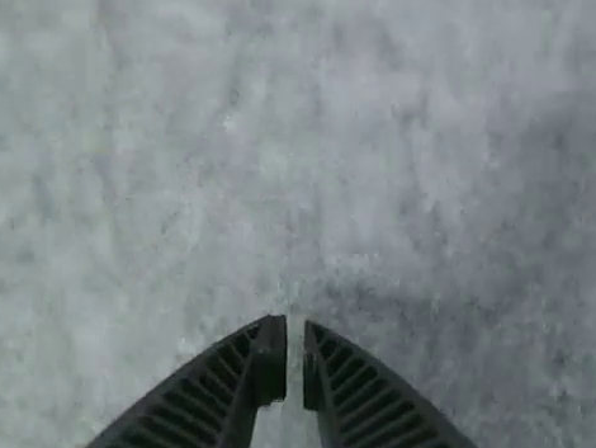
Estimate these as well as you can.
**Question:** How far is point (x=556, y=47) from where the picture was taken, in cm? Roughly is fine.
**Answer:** The depth is 17 cm.

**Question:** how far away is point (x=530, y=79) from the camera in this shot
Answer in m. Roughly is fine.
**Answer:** Depth: 0.17 m.

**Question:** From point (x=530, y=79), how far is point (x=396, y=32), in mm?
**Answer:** I'd say 43 mm.

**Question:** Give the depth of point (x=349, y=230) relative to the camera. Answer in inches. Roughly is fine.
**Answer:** About 6 in.

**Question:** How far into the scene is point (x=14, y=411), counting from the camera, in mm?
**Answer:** It's 149 mm away.

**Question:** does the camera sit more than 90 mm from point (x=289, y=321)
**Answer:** yes

